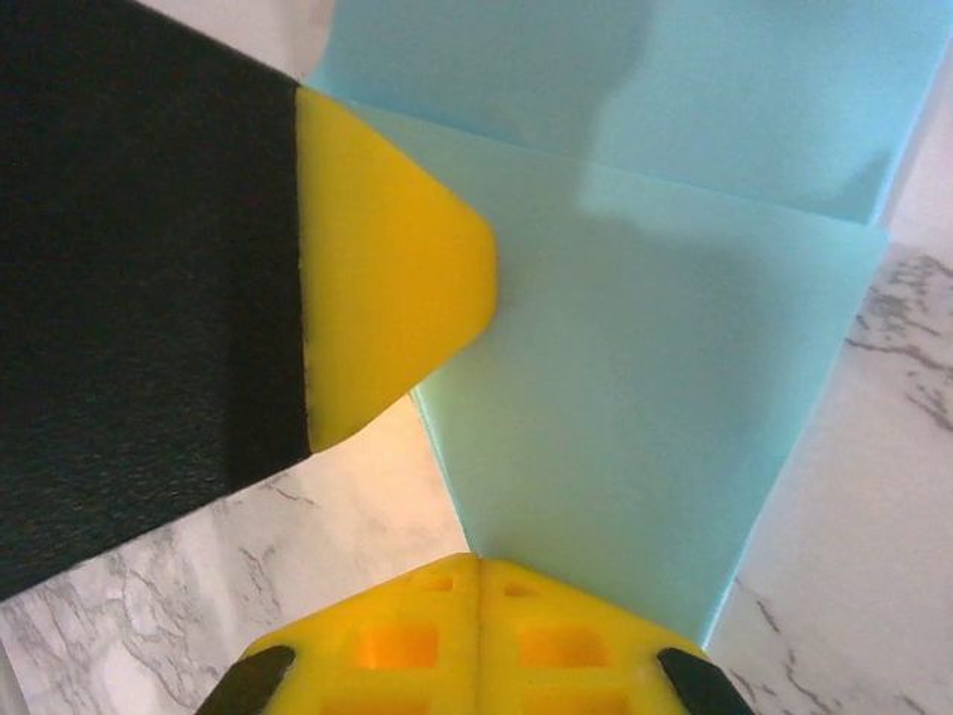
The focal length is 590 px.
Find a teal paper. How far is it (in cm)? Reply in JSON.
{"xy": [785, 103], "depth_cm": 6.9}
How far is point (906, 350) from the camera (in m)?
0.063
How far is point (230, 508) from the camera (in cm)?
13.7
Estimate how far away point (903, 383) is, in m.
0.063
